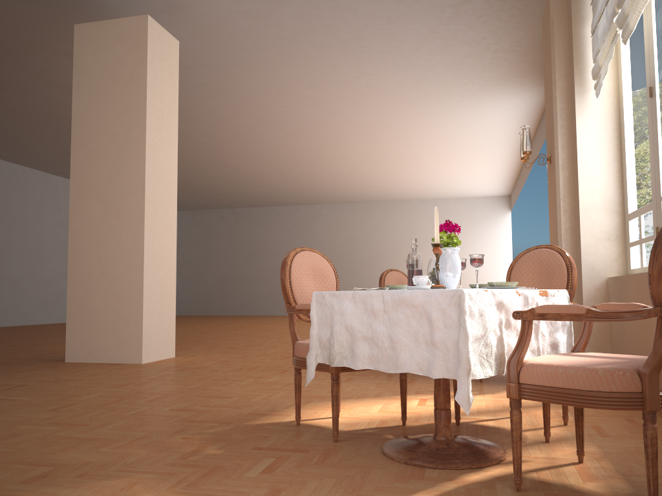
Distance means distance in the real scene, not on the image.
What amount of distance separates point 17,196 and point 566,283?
14.5m

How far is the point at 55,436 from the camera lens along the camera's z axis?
8.96 feet

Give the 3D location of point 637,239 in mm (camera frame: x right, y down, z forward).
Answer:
(2399, -123, 4483)

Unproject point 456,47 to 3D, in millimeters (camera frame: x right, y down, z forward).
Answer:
(1695, -2800, 7727)

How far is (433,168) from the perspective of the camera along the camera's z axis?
49.4 ft

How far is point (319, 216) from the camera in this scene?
20.7m

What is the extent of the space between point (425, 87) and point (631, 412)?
6.99 m

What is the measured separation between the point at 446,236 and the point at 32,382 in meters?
3.69

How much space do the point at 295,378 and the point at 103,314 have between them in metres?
3.64

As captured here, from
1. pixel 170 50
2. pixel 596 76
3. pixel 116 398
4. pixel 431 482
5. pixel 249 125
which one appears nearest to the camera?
pixel 431 482

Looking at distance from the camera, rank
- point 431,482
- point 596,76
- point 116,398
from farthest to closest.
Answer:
point 596,76 > point 116,398 > point 431,482

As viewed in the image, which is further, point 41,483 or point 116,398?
point 116,398

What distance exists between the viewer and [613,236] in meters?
4.83

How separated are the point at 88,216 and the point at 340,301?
4.49 meters

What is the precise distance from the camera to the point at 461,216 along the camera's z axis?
63.8 ft

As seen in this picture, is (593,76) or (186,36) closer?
(593,76)

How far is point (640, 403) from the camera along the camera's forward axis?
171 centimetres

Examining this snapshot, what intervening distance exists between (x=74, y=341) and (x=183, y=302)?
16062 millimetres

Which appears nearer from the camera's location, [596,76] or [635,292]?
[635,292]

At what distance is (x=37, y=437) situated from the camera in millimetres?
2708

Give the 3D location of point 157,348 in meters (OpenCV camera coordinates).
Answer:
(-1.82, 0.98, 6.01)

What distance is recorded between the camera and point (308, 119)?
426 inches

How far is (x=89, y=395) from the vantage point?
3.87 metres
